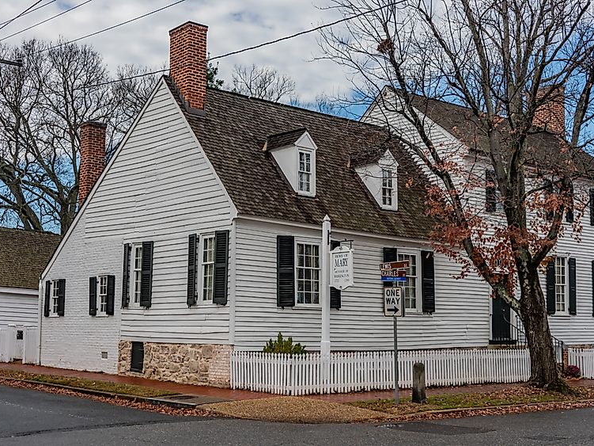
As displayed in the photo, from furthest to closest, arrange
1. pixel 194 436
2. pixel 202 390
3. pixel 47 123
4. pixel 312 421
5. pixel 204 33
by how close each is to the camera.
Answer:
pixel 47 123 > pixel 204 33 > pixel 202 390 > pixel 312 421 > pixel 194 436

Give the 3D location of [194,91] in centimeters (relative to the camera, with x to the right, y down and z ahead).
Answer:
(-279, -356, 2276)

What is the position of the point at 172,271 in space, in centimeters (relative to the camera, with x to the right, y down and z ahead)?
(-325, 126, 2199)

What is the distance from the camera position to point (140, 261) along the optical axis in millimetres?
23381

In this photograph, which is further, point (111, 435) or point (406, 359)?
point (406, 359)

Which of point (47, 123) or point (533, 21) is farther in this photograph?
point (47, 123)

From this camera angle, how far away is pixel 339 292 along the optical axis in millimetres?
22079

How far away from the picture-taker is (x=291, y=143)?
22270 millimetres

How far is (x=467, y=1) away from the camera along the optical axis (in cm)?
2002

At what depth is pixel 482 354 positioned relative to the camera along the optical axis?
871 inches

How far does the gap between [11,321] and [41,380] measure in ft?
45.6

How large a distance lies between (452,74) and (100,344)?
12.7 m

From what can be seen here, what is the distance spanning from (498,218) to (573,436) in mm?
15089

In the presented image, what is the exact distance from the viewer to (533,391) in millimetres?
19294

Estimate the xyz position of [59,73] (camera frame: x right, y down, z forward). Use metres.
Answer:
(-11.95, -7.53, 42.37)

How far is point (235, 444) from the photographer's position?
37.9ft

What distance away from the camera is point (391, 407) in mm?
15990

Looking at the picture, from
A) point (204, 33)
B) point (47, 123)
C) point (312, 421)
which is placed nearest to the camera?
point (312, 421)

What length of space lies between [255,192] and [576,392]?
9.13 m

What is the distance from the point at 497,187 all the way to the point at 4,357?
1859cm

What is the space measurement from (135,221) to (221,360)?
562 cm

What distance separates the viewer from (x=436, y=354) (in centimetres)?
2072

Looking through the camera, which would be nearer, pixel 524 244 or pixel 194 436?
pixel 194 436
